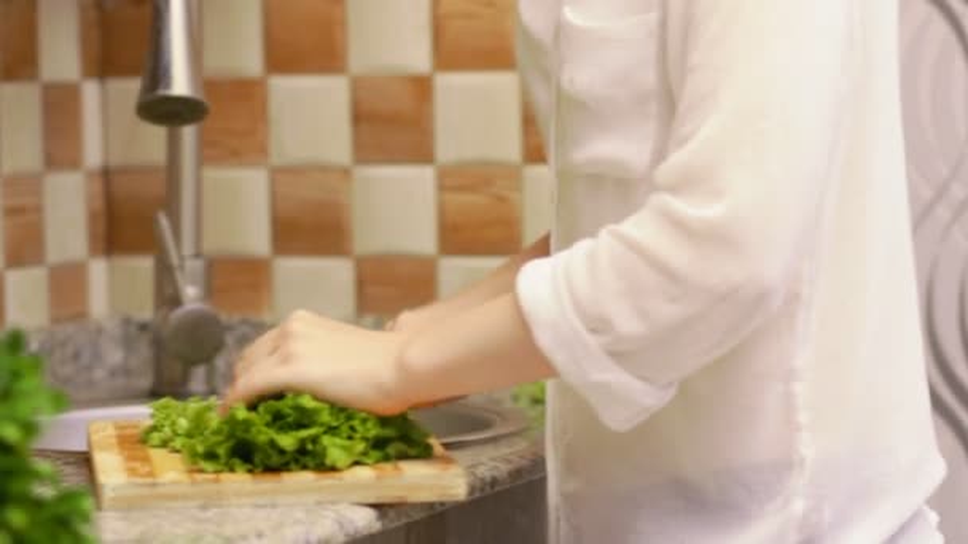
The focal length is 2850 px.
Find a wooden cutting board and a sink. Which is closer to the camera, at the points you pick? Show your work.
Wooden cutting board: at (231, 489), depth ≈ 225.3 cm
Sink: at (435, 420), depth ≈ 291.1 cm
Comparison: 225.3 < 291.1
Answer: wooden cutting board
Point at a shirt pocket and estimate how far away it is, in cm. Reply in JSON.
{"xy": [607, 96], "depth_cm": 221.8}
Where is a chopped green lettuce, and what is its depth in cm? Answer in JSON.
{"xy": [282, 435], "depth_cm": 226.6}
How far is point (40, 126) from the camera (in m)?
3.155
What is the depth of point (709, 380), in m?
2.196
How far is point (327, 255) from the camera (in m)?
3.225
